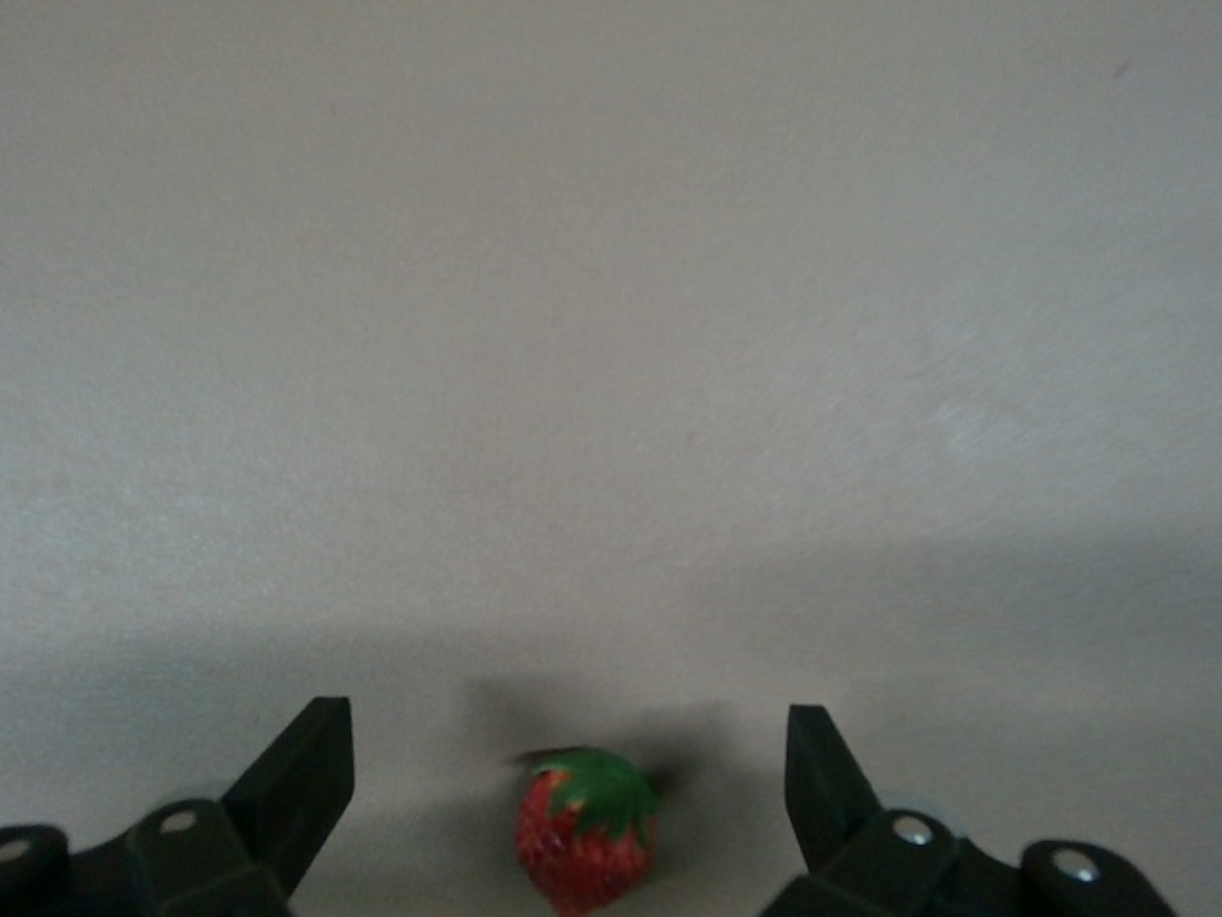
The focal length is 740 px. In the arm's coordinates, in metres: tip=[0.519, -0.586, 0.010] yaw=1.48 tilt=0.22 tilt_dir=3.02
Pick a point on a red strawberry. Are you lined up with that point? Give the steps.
Red strawberry: at (583, 839)
Going straight down, the gripper lands at: (573, 734)
Error right in the picture: about 0.003 m
Error up in the picture: about -0.017 m
Picture right, in the arm's axes = (cos(yaw), sin(yaw)) = (cos(1.48), sin(1.48)) = (0.091, 0.996)
Picture up, in the arm's axes = (-sin(yaw), cos(yaw)) = (-0.996, 0.091)
Move = error right * picture right + error up * picture up = 0.003 * (0.091, 0.996) + (-0.017) * (-0.996, 0.091) = (0.017, 0.001) m
New position = tip + move = (0.519, -0.586) + (0.017, 0.001) = (0.536, -0.585) m
Distance to move = sqrt(0.017^2 + 0.001^2) = 0.017 m
Lined up (within 0.02 m)? 0.017 < 0.02, so yes
